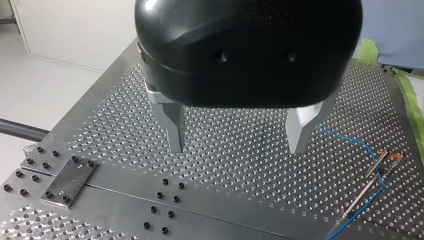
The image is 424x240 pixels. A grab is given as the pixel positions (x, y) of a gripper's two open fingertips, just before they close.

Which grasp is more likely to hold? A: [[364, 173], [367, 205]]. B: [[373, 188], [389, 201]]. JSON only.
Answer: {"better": "A", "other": "finger_hits_object"}

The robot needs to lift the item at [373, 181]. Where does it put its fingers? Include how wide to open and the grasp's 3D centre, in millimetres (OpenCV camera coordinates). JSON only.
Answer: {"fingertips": [[359, 184], [374, 196]], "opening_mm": 30, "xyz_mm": [261, 105, 526]}

